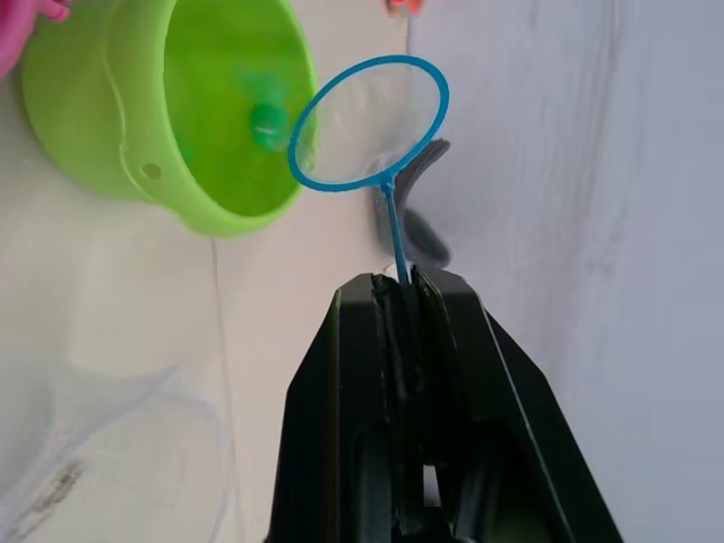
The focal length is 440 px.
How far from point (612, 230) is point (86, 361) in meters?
0.611

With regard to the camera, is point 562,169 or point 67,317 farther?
point 562,169

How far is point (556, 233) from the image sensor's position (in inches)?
24.49

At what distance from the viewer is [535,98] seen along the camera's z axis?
0.589m

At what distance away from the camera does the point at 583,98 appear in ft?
1.872

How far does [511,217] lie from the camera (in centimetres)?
63.7

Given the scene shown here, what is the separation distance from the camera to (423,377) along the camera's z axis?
0.066 meters

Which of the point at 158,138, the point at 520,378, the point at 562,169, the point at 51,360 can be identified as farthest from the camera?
the point at 562,169

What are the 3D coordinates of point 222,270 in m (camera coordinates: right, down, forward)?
(-0.102, 0.002, 0.322)

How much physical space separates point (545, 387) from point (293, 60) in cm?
21.3

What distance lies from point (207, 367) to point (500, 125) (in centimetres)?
50.0

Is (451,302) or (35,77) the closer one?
(451,302)

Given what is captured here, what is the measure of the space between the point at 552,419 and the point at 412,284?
32 mm

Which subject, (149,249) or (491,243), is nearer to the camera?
(149,249)

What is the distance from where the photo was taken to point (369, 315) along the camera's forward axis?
69mm

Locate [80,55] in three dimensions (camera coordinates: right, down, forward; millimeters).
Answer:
(-106, -80, 165)

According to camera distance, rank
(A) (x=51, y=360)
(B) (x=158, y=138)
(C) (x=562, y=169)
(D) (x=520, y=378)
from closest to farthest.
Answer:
(D) (x=520, y=378) → (B) (x=158, y=138) → (A) (x=51, y=360) → (C) (x=562, y=169)

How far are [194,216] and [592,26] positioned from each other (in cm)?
57.8

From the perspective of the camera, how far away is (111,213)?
237 millimetres

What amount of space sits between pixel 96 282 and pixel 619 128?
604mm

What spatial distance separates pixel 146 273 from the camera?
0.859 feet

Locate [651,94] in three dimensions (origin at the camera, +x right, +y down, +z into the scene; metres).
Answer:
(0.356, -0.215, 0.540)

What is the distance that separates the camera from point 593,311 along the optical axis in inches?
24.75
